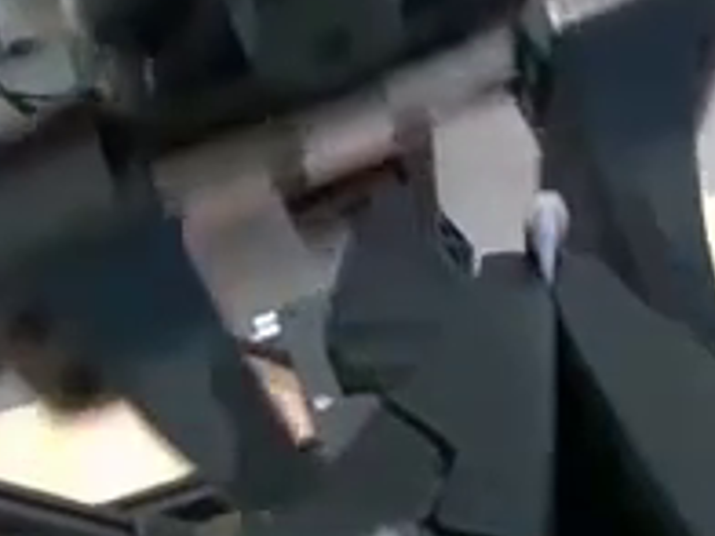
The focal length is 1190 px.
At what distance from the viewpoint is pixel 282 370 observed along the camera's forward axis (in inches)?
30.56

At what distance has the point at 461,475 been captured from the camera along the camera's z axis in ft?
0.223

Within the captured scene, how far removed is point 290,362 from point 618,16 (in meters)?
0.613

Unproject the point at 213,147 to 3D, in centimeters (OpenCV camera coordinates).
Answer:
(-2.1, -1.8, 17.3)

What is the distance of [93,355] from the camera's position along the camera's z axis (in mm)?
159

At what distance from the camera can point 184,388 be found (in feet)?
0.521

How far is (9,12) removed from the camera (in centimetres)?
294.0

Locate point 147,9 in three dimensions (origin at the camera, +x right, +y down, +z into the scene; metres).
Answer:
(-0.029, -0.036, 0.165)

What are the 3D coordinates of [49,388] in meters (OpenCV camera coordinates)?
(-0.044, 0.017, 0.178)

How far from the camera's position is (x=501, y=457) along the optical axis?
2.75 inches

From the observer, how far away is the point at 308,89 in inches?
6.78

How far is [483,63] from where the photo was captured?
7.08 inches

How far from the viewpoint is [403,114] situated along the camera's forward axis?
18.1cm
